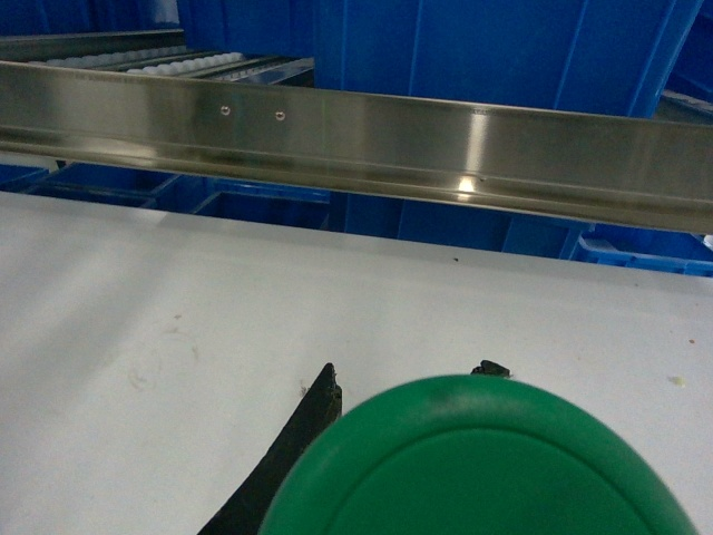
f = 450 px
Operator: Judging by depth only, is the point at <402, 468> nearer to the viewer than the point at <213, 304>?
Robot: yes
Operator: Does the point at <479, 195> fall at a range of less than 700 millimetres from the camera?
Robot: yes
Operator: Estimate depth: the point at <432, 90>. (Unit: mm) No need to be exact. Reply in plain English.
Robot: The distance between the camera and the point at <432, 90> comes out to 420 millimetres.
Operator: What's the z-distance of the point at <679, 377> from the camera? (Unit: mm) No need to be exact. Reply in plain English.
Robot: The distance between the camera and the point at <679, 377> comes out to 401 millimetres.
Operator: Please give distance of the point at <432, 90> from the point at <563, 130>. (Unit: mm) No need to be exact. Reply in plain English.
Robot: The estimated distance from the point at <563, 130> to the point at <432, 90> is 123 millimetres.
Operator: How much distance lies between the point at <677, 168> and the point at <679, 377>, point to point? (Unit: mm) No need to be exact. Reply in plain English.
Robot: A straight line from the point at <677, 168> to the point at <679, 377> would be 188 millimetres long.
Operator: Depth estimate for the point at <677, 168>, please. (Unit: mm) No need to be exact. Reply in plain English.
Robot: Along the camera's viewing axis, the point at <677, 168> is 398 millimetres out.
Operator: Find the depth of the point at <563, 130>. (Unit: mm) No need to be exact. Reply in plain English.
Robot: The range from the camera to the point at <563, 130> is 389 millimetres.
